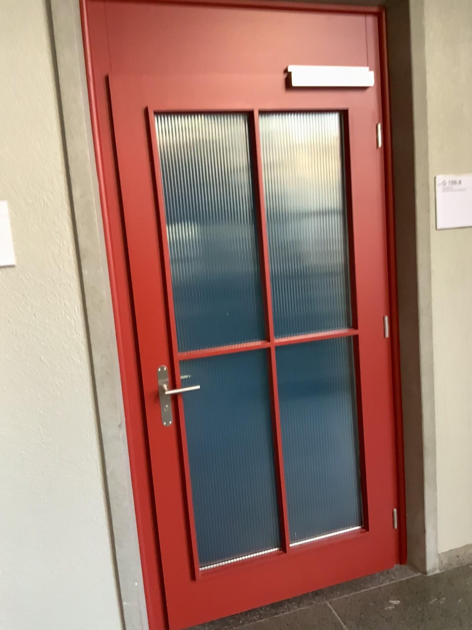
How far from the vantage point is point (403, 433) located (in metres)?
2.31

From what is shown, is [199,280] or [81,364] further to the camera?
[199,280]

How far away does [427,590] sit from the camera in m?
2.23

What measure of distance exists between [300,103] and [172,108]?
50 centimetres

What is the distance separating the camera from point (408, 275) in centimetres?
216

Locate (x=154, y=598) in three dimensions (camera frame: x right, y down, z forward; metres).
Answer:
(-0.32, 1.11, 2.07)

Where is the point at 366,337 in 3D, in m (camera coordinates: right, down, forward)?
(0.54, 0.10, 2.21)

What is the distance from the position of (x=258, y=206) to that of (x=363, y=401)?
0.93 meters

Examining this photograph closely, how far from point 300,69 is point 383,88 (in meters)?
0.37

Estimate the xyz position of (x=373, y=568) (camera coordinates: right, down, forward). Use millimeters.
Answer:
(610, 1138, 2357)

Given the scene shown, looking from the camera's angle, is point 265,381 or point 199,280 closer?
point 199,280

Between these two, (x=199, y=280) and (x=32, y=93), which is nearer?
(x=32, y=93)

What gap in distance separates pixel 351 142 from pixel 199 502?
1.55 meters

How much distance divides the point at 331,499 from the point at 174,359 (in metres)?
0.94

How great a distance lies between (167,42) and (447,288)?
4.80 ft

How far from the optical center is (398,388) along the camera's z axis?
7.50ft

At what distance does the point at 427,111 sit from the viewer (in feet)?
6.89

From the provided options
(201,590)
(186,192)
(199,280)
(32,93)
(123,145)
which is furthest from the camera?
(186,192)

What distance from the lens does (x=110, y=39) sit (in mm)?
1801

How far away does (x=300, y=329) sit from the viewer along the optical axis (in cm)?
218

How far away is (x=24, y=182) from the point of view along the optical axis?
1.70 meters

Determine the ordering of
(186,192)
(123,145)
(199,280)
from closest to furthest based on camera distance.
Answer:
(123,145)
(199,280)
(186,192)

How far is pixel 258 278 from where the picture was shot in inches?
81.0
